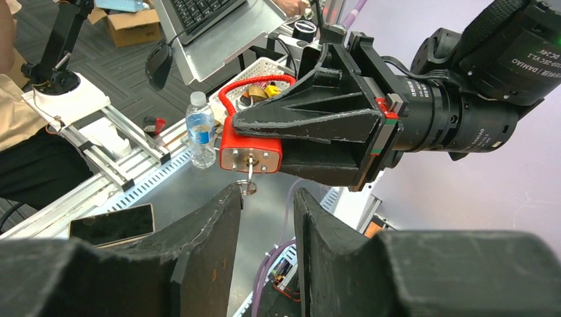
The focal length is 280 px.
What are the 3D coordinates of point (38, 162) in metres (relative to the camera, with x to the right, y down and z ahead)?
(-0.641, 0.014, 0.752)

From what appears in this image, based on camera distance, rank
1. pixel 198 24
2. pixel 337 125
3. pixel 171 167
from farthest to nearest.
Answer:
pixel 171 167 > pixel 198 24 > pixel 337 125

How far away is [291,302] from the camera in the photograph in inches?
22.86

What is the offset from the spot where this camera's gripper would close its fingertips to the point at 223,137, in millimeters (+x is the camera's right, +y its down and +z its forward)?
(-23, -29, 4)

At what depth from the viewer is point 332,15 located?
1.781 ft

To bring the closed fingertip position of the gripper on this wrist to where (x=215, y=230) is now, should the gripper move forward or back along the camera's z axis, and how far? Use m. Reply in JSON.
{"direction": "back", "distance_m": 0.056}

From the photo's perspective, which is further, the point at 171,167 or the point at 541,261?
the point at 171,167

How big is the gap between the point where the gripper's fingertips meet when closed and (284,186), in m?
0.614

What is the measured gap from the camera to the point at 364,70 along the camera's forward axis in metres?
0.200

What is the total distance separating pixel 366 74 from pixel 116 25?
8.054 feet

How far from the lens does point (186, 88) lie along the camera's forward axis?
6.971 ft

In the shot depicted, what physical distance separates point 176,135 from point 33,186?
0.388m

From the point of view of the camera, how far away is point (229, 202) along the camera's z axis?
0.119 m

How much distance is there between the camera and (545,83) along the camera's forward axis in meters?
0.168

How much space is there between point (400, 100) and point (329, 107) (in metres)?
0.040

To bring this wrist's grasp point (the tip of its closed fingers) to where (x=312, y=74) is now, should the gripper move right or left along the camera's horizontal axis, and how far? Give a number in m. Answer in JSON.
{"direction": "right", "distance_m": 0.030}

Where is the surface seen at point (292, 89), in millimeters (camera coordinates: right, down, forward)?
(10, -44, 185)

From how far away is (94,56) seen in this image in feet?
7.160

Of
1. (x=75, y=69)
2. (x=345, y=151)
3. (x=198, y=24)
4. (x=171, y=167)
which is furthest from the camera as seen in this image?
(x=75, y=69)

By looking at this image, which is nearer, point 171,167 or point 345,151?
point 345,151

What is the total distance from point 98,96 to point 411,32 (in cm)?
77.9

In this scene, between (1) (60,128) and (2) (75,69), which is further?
(2) (75,69)

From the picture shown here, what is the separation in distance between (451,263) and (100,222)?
711 mm

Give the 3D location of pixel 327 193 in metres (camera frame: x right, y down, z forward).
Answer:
(0.134, 0.099, 0.760)

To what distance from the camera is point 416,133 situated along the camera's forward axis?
19.6cm

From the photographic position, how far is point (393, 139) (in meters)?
0.168

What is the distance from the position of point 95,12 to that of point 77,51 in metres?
0.336
